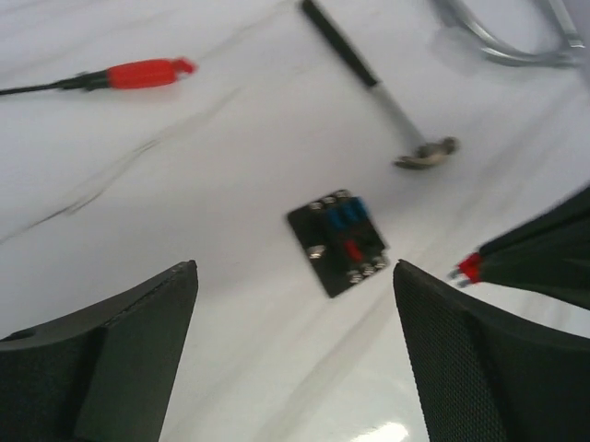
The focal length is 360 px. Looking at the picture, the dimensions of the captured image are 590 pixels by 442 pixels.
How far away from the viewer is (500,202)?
41.8 centimetres

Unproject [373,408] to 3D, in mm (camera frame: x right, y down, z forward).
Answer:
(65, 153, 295)

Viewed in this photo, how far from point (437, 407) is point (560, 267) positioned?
0.113 meters

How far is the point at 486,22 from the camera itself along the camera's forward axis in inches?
20.92

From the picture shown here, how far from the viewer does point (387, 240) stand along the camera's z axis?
1.160 feet

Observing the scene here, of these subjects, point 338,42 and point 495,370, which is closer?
point 495,370

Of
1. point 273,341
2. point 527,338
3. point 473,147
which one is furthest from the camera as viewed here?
point 473,147

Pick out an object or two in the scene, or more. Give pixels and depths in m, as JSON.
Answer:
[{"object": "fuse box", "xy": [338, 241], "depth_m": 0.311}]

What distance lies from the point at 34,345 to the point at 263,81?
35.4cm

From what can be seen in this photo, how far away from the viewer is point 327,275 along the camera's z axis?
12.52 inches

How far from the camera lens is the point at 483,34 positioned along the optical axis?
1.591 feet

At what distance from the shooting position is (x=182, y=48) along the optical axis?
0.358 meters

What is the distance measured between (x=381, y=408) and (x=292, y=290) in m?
0.121

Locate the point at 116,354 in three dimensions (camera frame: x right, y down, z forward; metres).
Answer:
(-0.043, 0.032, 0.086)

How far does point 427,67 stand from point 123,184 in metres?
0.388

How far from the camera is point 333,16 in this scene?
17.23 inches

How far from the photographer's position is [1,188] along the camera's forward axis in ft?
0.880

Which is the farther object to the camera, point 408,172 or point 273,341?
point 408,172
